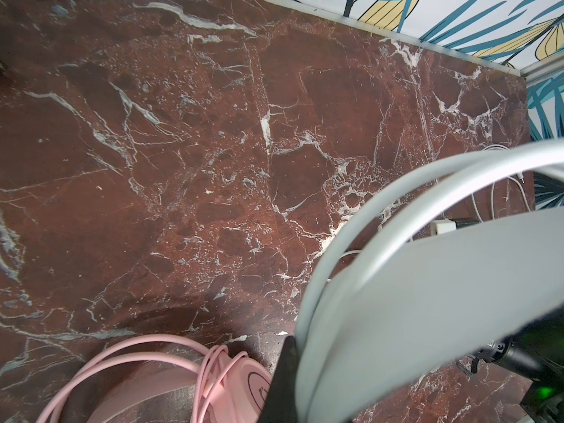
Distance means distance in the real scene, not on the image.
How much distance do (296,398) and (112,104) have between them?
30.5 centimetres

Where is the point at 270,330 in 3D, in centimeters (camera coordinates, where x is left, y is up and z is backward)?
(1.3, -14.0, -30.2)

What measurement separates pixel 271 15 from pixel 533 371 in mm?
501

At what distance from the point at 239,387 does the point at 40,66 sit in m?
0.335

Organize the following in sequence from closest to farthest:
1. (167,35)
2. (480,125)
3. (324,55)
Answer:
1. (167,35)
2. (324,55)
3. (480,125)

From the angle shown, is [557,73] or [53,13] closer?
[53,13]

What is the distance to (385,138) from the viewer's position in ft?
1.217

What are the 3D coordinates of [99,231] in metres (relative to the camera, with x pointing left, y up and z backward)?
(0.180, -0.018, -0.254)

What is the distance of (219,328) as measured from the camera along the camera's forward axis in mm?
284

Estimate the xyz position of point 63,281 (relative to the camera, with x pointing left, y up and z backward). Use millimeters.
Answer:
(205, -61, -244)

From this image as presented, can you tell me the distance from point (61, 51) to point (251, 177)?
0.211 m

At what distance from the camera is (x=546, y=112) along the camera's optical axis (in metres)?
0.522

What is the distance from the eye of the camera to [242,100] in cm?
30.3

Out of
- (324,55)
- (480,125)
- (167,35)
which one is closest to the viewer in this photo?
(167,35)

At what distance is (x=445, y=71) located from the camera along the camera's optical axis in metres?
0.423

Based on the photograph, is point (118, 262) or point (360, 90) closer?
point (118, 262)

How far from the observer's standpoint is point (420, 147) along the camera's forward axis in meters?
0.395

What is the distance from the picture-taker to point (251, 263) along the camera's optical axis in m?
0.298

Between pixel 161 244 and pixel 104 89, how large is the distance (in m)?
0.159

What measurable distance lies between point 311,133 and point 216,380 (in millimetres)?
284

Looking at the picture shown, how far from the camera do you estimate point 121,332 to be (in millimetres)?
256

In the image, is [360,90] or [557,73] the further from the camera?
[557,73]

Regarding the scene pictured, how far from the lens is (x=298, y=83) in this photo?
327mm
